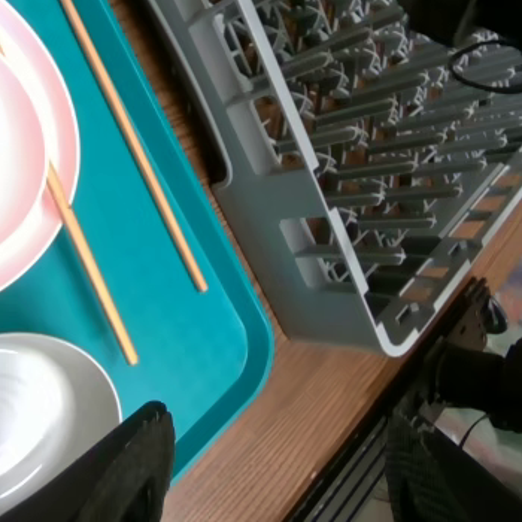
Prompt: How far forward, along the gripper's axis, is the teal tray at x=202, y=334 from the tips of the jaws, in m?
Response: 0.229 metres

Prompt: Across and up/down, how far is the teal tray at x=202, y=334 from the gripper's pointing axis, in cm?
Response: left 6.0 centimetres, down 14.2 centimetres

